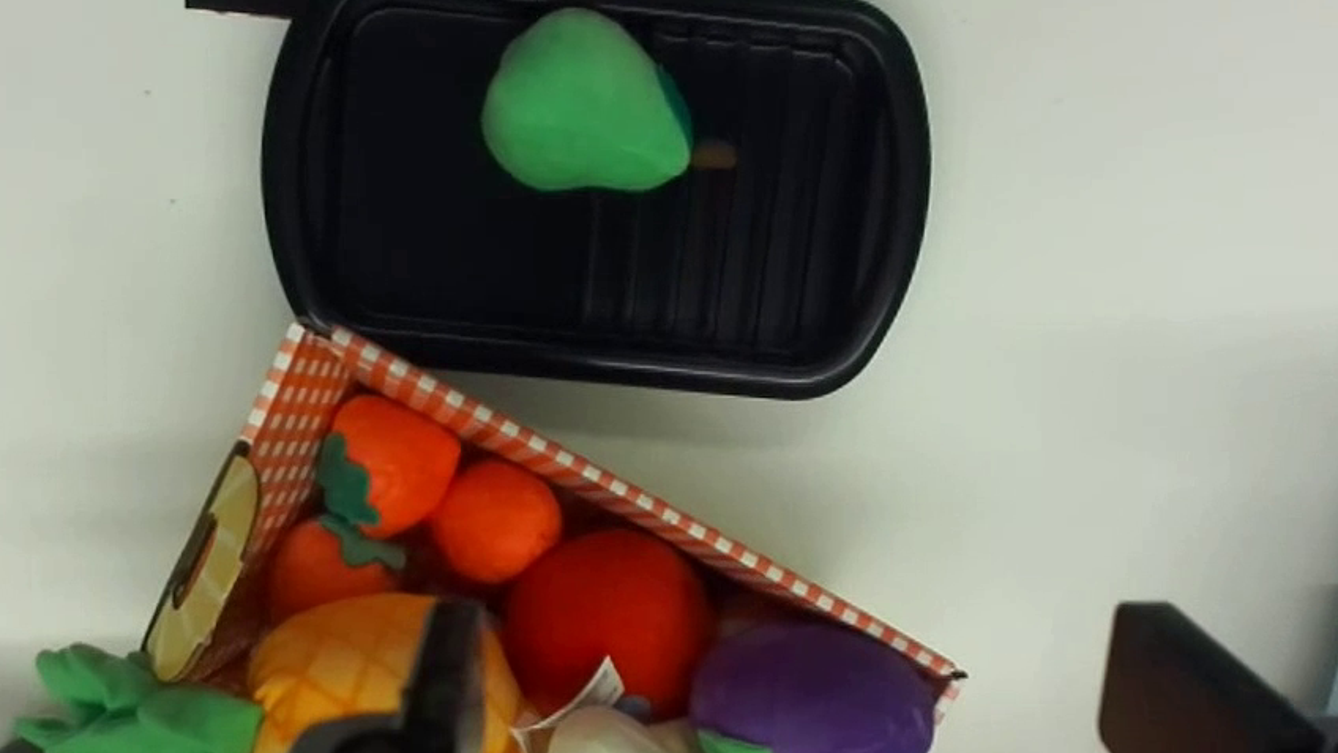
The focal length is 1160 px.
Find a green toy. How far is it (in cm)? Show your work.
Location: (586, 112)
Opposite edges: (510, 45), (652, 188)
Apparent size = √((652 − 510)² + (188 − 45)²) = 202 px
True size ≈ 7.4 cm
Depth = focal length × true size ÷ apparent size = 1160 × 7.4 ÷ 202 = 42.5 cm
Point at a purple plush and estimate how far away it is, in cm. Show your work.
Location: (810, 704)
Opposite edges: (690, 719), (931, 719)
Apparent size = 931 − 690 = 241 px
True size ≈ 8.3 cm
Depth = focal length × true size ÷ apparent size = 1160 × 8.3 ÷ 241 = 40.0 cm
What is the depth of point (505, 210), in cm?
46.8
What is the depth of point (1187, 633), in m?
0.142
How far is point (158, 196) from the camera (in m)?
0.471
